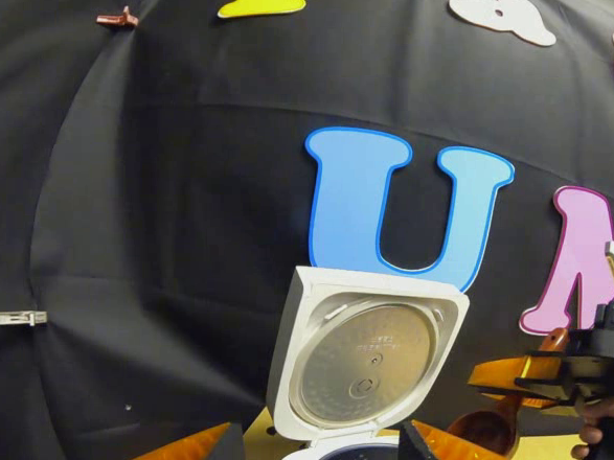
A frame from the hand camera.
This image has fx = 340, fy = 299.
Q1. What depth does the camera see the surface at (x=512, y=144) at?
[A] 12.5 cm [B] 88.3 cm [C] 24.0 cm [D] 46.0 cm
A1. [D] 46.0 cm

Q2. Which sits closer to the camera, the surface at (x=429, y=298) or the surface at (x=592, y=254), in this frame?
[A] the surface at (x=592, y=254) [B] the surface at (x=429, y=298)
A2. [B] the surface at (x=429, y=298)

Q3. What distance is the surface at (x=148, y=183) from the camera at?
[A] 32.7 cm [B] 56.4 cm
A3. [B] 56.4 cm

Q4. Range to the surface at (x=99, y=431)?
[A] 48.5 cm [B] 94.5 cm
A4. [A] 48.5 cm

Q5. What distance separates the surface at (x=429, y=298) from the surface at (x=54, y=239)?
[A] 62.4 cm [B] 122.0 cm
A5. [A] 62.4 cm

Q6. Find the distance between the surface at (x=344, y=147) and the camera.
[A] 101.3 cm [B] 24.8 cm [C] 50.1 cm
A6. [C] 50.1 cm

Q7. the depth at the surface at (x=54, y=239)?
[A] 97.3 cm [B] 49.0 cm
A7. [B] 49.0 cm

